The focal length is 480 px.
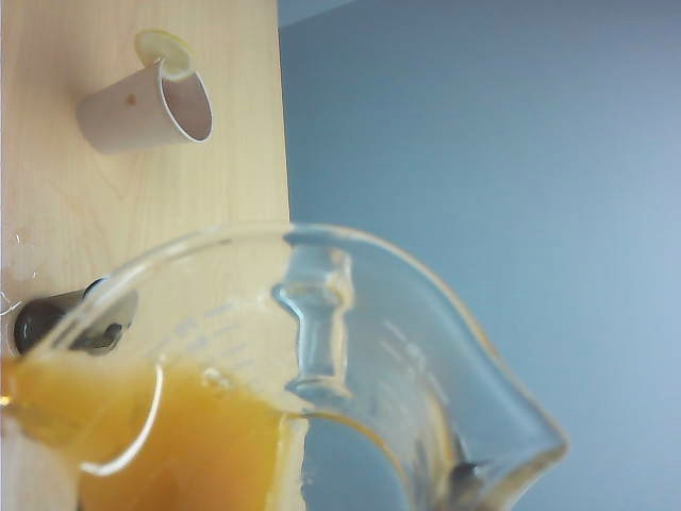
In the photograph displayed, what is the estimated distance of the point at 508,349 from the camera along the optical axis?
4.683 feet

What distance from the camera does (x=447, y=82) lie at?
1747 mm

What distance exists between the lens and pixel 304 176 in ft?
6.258

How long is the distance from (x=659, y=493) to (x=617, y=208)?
75.6 centimetres

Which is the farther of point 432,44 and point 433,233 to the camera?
point 432,44

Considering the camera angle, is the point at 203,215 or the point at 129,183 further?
the point at 203,215

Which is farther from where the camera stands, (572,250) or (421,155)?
(421,155)

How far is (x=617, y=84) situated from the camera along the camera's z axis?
1468 mm

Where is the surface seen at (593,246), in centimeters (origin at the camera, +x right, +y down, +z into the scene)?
(70.6, -2.1, 139.2)

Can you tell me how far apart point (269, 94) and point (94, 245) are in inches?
20.67

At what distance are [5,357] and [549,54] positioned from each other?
171.8cm

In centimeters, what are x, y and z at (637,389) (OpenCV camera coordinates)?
(76.5, 35.5, 127.7)

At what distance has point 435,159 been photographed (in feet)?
5.502

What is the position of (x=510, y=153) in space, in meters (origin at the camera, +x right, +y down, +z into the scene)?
(0.527, -0.322, 1.563)

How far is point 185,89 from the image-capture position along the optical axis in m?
0.437

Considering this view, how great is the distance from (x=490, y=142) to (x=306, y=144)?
2.383 ft

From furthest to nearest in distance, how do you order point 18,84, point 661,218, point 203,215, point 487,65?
point 487,65
point 661,218
point 203,215
point 18,84

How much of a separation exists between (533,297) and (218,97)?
1107 millimetres

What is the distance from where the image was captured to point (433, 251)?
1598 mm

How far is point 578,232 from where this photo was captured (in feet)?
4.648

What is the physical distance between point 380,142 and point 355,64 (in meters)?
0.407

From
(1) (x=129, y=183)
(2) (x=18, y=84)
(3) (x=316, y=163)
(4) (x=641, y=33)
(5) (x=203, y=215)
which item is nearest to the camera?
(2) (x=18, y=84)

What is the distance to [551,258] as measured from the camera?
4.701ft
